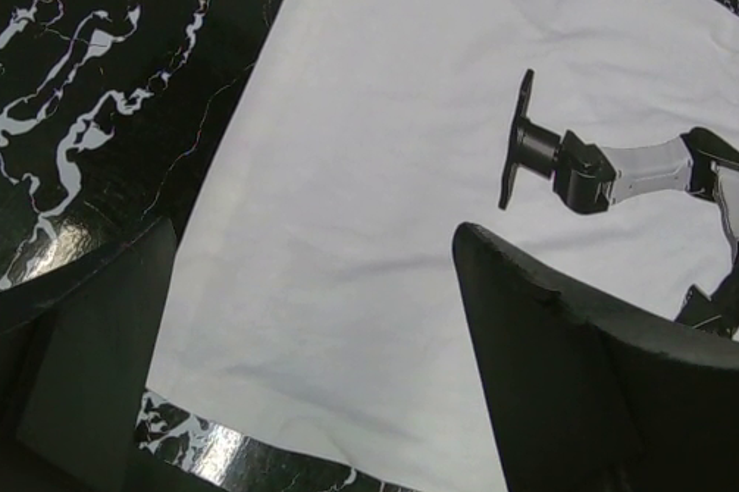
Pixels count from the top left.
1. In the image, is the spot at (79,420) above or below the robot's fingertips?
below
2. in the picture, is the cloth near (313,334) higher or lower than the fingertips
lower
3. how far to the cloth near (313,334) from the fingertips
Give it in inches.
approx. 9.4 inches
